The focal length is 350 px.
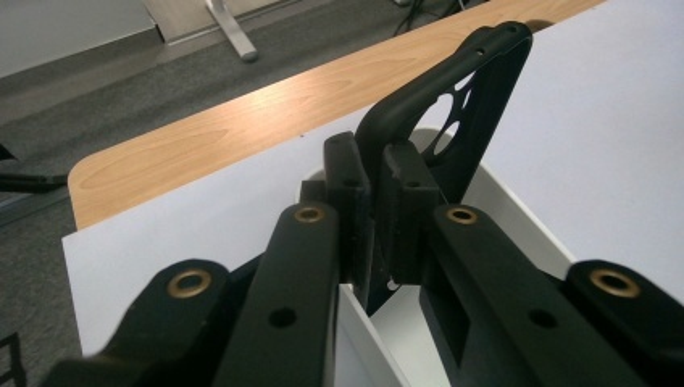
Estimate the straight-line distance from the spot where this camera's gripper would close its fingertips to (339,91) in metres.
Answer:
0.289

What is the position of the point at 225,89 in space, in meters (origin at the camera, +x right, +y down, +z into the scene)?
(-0.444, -0.396, 1.326)

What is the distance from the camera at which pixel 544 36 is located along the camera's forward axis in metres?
0.394

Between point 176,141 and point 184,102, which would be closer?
point 176,141

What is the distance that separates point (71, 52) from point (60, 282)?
96.0 cm

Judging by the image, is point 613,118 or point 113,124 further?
point 113,124

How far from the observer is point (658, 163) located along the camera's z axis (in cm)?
29.7

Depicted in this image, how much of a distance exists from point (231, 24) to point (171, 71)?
33.1cm

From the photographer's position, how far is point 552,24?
441mm

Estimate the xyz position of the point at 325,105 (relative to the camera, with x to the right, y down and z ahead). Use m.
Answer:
(-0.018, -0.092, 0.365)

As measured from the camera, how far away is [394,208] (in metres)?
0.089

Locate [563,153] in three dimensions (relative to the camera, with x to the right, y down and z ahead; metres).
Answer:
(0.193, -0.035, 0.303)

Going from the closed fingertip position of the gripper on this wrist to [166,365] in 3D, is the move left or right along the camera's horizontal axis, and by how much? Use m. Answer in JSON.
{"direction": "left", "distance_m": 0.029}

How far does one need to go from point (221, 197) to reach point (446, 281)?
235mm

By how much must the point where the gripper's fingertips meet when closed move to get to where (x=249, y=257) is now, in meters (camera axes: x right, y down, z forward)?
(-0.072, 0.050, 0.145)

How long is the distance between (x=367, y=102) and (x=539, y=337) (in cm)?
33.8

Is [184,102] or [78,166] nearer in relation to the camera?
[78,166]

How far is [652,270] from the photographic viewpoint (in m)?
0.247

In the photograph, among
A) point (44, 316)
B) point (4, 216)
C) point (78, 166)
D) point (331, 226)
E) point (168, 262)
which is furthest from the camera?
point (4, 216)

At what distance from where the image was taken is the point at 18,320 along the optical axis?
2.854 feet

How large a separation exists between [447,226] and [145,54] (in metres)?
1.696

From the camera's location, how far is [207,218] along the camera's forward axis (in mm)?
269

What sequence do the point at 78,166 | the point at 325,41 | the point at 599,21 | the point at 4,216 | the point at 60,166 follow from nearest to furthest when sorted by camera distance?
the point at 78,166 → the point at 599,21 → the point at 4,216 → the point at 60,166 → the point at 325,41

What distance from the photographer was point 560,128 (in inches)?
12.58

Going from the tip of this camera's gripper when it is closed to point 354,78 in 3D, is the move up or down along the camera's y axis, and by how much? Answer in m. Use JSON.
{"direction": "up", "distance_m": 0.124}

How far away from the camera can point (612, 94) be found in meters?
0.343
